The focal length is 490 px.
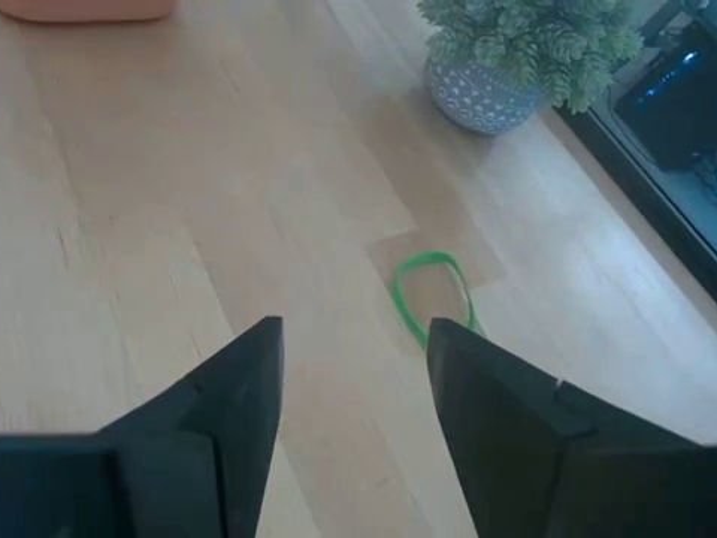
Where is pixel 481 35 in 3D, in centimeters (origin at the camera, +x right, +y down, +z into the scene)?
(7.6, -14.5, 31.0)

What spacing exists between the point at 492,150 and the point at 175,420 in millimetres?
381

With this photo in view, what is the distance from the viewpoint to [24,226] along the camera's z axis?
0.665 ft

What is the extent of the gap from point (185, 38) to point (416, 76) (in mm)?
188

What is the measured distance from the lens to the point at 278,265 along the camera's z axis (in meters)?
0.25

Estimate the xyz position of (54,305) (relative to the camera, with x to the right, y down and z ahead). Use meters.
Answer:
(-0.126, 0.015, 0.192)

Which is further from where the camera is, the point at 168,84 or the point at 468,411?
the point at 168,84

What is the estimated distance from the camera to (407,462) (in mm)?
226

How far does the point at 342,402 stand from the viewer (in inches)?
8.95

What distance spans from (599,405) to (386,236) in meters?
0.23

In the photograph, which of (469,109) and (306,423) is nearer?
(306,423)

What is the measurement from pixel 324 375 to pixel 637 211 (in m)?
0.35

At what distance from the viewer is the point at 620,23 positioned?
12.61 inches

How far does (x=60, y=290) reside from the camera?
19.6 cm

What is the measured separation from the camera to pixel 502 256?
335 millimetres

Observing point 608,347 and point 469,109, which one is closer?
point 608,347

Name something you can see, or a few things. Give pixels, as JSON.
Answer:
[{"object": "green rubber band", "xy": [433, 299]}]

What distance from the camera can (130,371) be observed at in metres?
0.19
